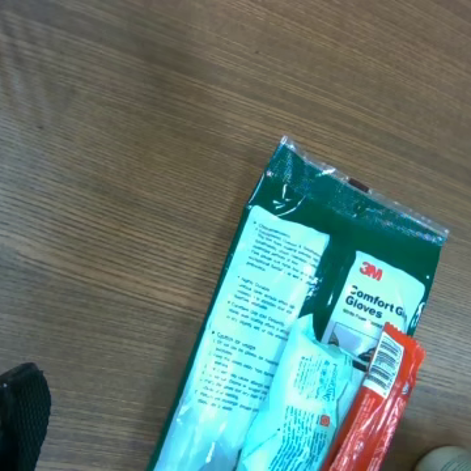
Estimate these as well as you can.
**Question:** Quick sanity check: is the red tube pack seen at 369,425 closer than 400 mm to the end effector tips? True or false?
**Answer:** True.

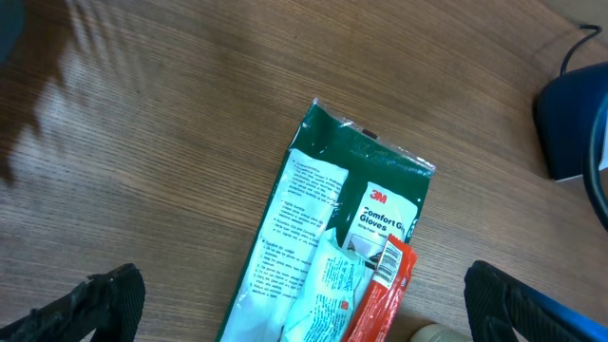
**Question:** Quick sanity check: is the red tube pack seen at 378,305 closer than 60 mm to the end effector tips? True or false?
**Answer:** False.

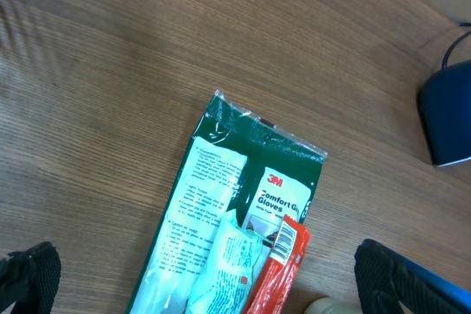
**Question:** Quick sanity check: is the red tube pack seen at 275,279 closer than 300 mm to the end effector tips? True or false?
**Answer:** True.

